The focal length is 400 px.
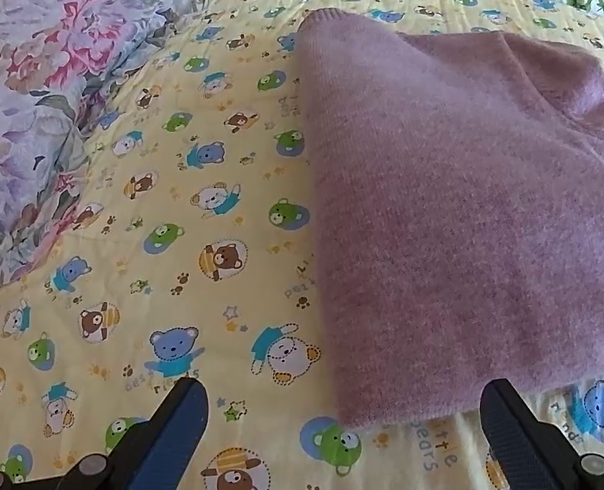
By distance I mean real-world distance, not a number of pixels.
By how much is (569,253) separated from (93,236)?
1.001ft

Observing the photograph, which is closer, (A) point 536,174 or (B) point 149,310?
(A) point 536,174

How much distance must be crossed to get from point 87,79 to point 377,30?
0.972ft

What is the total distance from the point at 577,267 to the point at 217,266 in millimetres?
199

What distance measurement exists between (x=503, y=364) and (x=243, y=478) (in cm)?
12.6

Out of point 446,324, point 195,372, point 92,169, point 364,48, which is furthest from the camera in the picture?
point 92,169

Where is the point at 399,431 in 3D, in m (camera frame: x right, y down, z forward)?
(0.044, 0.086, 0.166)

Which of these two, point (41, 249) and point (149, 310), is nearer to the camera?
point (149, 310)

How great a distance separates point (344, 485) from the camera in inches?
5.98

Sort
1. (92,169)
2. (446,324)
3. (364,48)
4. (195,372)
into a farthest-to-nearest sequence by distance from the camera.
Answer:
(92,169) → (364,48) → (195,372) → (446,324)

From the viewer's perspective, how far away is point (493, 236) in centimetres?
15.7

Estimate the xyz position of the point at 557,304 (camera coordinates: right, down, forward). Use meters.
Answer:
(0.110, 0.025, 0.147)

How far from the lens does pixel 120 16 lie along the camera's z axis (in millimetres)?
388

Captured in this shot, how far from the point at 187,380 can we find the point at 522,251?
14.2 centimetres

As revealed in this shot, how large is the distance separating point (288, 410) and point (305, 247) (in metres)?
0.100

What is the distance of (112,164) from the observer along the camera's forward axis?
32.5 centimetres

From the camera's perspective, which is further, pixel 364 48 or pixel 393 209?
pixel 364 48

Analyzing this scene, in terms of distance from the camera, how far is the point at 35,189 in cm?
30.7

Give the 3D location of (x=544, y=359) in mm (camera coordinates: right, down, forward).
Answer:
(103, 48, 142)

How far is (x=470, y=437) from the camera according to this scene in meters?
0.156

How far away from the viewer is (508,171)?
0.166m

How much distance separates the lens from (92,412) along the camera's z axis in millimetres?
187

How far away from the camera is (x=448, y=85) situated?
0.786 ft
